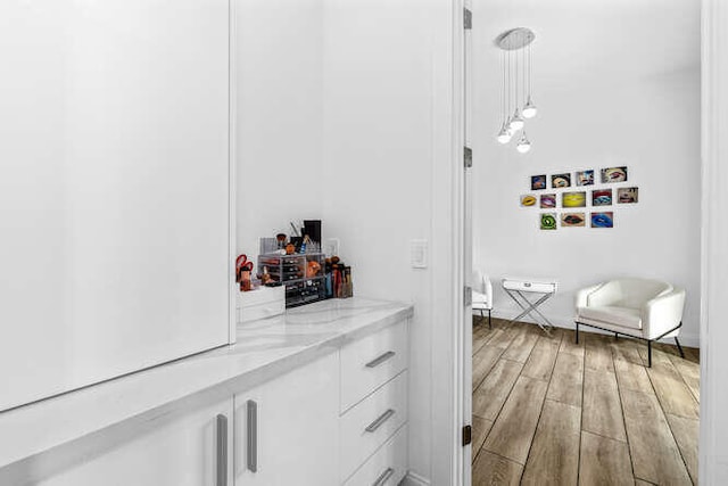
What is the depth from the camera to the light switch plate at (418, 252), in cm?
158.8
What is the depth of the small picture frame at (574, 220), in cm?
433.6
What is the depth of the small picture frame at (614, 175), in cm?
406.6
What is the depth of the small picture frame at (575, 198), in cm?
430.1
